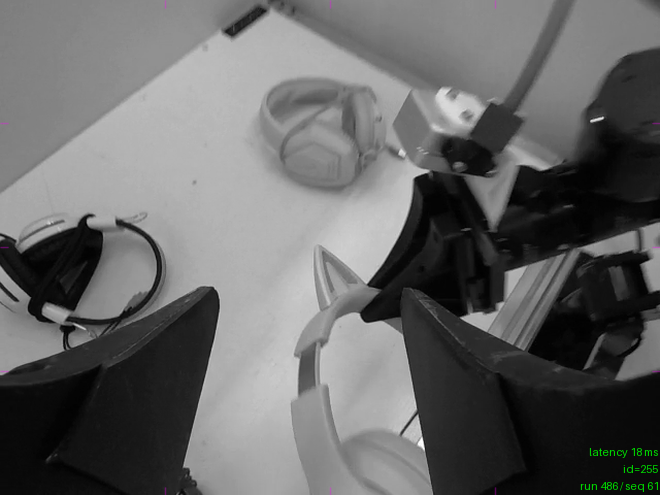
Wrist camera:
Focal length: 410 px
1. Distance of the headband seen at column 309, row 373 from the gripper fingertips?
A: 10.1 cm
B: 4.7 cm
A: 10.1 cm
